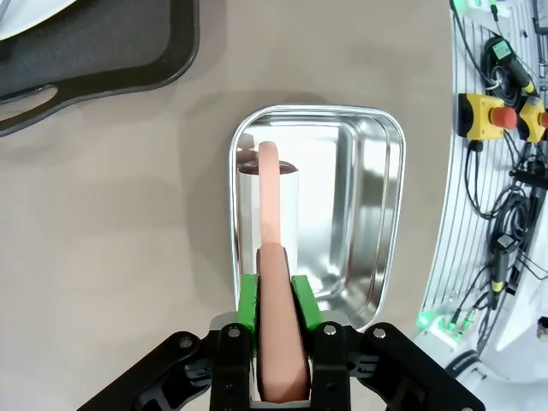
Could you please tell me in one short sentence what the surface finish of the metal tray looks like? It is smooth and shiny, with visible reflections.
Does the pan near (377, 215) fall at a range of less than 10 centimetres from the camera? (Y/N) N
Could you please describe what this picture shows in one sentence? A black gripper with green pads is holding a long salmon-pink object over a shiny metal tray on a beige surface, with a dark tray at the upper left and cables and yellow boxes with red buttons at the right.
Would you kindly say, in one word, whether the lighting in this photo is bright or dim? Bright
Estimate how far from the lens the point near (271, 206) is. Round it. ~18 centimetres
